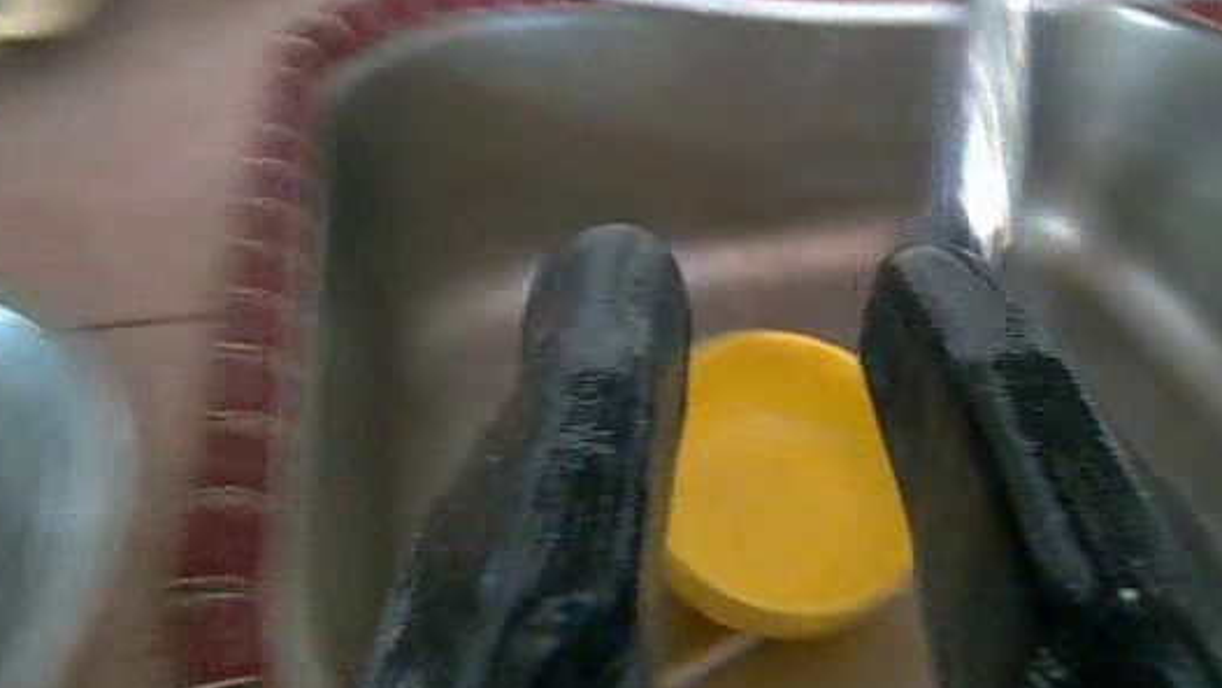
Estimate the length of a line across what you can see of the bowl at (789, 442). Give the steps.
Physical span ≈ 10.7 cm
Endpoints: (789, 331), (789, 640)
Span in the image = 640 - 331 = 309 px
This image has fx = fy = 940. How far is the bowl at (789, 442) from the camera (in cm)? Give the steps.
Depth = focal length * physical span / span in the image = 940 * 10.7 / 309 = 32.6 cm
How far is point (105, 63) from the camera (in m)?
0.298
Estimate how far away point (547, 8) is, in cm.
37.6
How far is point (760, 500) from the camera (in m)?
0.314
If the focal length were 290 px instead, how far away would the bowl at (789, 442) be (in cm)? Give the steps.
Depth = focal length * physical span / span in the image = 290 * 10.7 / 309 = 10.0 cm
